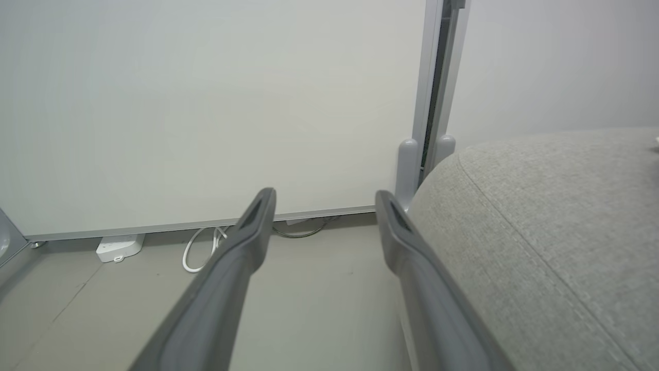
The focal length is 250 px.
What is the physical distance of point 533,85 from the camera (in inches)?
18.88

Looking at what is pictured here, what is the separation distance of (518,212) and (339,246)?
1.547 ft

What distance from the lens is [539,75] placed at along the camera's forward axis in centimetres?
47.0

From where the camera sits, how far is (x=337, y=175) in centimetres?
55.4

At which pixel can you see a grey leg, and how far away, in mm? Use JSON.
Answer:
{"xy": [406, 165], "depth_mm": 550}

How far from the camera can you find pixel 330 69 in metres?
0.438

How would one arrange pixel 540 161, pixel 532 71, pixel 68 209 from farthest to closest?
pixel 68 209 > pixel 532 71 > pixel 540 161

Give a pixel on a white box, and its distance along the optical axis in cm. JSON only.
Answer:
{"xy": [119, 247], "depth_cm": 60.1}

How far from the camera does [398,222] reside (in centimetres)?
8.9

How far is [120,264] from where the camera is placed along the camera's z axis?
1.950ft

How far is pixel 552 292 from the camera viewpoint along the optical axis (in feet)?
0.414

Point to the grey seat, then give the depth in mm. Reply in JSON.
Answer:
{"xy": [545, 221], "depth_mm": 154}

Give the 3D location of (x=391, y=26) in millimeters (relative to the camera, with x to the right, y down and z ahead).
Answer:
(104, -258, 409)

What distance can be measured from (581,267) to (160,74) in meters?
0.559

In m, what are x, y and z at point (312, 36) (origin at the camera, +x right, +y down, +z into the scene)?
(-0.025, -0.239, 0.409)

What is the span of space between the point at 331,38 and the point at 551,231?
1.309 feet

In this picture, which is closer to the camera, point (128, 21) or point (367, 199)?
point (128, 21)

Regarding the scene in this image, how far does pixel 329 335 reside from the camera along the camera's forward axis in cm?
43.2

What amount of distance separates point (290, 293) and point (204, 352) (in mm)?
493

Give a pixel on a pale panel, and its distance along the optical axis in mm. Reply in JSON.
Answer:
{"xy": [206, 103], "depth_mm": 451}

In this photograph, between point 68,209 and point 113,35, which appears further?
point 68,209
